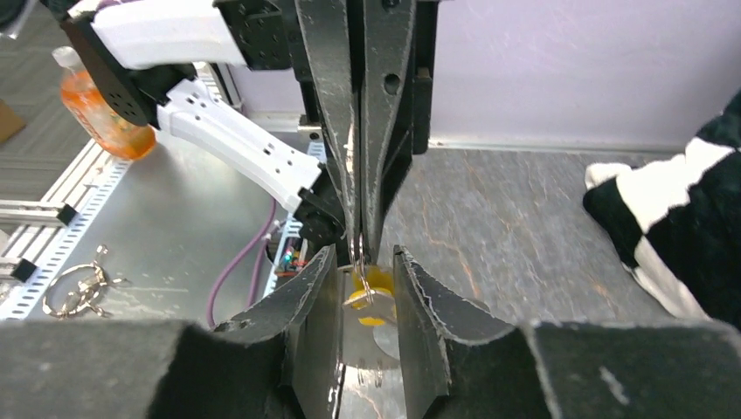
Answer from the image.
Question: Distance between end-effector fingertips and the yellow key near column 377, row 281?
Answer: The distance from the fingertips to the yellow key near column 377, row 281 is 3.5 cm.

